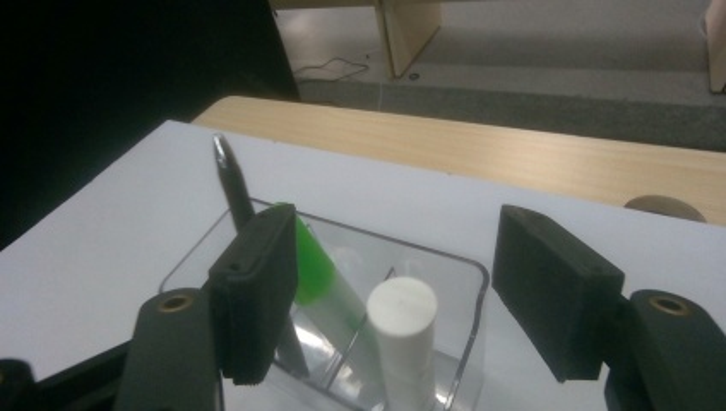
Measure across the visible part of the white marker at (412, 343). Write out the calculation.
Actual size ≈ 2.0 cm
Endpoints: (377, 343), (432, 343)
Size in the image = 432 − 377 = 55 px
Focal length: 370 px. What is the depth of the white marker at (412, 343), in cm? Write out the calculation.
Distance from the camera = focal length × actual size ÷ size in the image = 370 × 2.0 ÷ 55 = 13.5 cm
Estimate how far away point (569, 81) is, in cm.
150.2
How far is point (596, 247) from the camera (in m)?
0.242
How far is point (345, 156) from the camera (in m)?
0.367
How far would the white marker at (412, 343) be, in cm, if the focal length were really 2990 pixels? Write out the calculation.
Distance from the camera = focal length × actual size ÷ size in the image = 2990 × 2.0 ÷ 55 = 108.7 cm
